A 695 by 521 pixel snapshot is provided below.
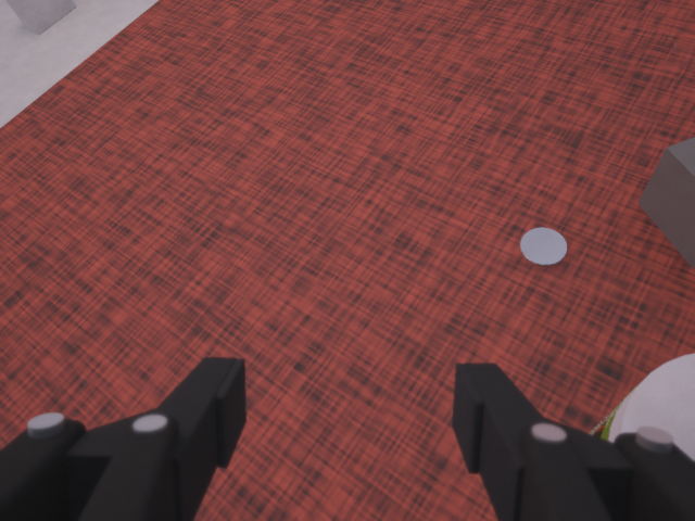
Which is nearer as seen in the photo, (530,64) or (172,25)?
(530,64)

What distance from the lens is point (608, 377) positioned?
0.772 feet

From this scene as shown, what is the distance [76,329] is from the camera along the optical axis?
0.295 meters

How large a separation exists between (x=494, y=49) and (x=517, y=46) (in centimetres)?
1.5

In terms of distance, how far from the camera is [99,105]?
399mm

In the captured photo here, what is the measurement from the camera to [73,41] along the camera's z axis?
208.2 centimetres

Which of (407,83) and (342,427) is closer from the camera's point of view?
(342,427)

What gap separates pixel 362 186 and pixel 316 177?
0.031 meters

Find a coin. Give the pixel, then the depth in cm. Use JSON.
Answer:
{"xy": [543, 246], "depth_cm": 27.2}

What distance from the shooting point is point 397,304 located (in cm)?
27.1

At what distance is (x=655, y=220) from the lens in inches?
10.64

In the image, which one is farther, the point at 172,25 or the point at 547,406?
the point at 172,25

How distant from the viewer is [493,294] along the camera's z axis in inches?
10.44

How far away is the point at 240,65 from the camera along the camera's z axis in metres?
0.397

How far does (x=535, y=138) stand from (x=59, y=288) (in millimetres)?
302

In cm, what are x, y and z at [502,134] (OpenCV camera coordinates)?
(9.6, -7.8, 32.0)

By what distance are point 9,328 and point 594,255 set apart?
330 mm

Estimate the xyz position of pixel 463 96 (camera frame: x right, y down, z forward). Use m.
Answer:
(0.076, -0.109, 0.342)
